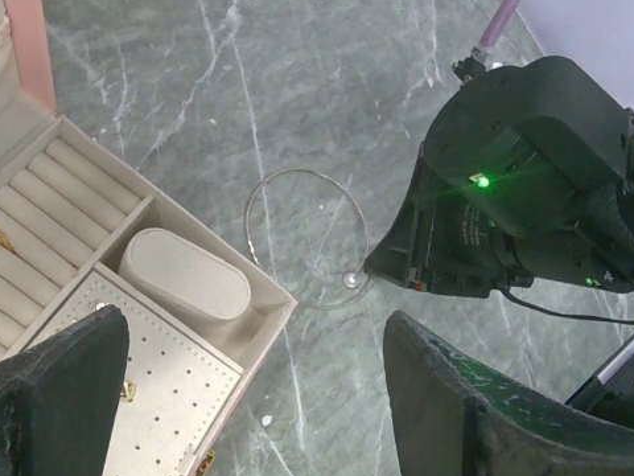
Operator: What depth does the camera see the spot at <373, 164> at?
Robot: The spot at <373, 164> sits about 50.5cm away.
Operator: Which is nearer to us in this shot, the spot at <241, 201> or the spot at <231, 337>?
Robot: That's the spot at <231, 337>.
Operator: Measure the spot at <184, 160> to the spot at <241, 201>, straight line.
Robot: The distance is about 5.2cm.
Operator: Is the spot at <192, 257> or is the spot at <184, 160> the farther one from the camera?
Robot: Probably the spot at <184, 160>.
